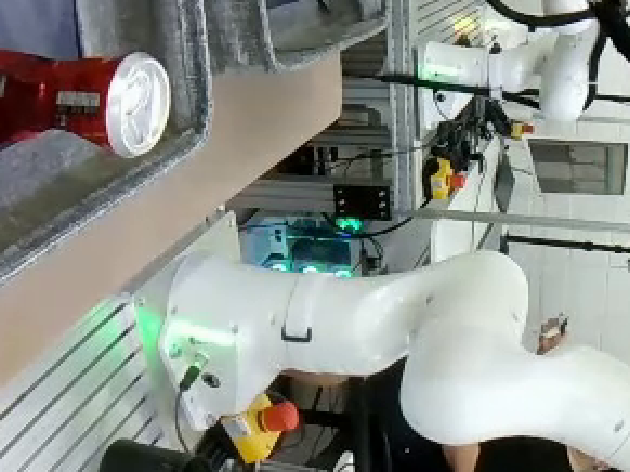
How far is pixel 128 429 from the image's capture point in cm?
84.0

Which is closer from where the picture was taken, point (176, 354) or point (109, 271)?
point (109, 271)

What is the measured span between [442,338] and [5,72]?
1.682ft

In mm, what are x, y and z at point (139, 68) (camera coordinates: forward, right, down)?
(366, -85, -80)

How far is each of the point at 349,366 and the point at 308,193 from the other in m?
1.24

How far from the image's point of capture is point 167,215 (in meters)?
0.63

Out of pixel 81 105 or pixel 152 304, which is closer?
pixel 81 105

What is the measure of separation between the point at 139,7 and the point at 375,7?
38.1 centimetres

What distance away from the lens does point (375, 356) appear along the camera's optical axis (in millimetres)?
834

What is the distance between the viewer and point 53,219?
43.6 cm

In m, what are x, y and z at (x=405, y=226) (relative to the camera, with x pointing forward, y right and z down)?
(2.198, 0.254, -0.028)

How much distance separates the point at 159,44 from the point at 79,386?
39.2cm

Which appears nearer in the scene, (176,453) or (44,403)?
(44,403)

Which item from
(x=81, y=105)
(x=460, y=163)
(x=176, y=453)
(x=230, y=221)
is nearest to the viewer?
(x=81, y=105)

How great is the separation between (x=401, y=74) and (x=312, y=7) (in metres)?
1.03

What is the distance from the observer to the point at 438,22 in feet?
6.63

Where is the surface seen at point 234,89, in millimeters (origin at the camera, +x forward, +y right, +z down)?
(724, -76, -136)

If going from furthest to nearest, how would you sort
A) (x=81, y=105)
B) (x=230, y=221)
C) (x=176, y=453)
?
1. (x=230, y=221)
2. (x=176, y=453)
3. (x=81, y=105)

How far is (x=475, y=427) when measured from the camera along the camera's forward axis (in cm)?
72.9

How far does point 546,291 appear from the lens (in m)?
3.69

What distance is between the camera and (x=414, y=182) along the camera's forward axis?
196.3 cm

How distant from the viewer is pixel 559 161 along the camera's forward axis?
8.878 feet

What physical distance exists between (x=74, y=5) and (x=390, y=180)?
4.956 ft
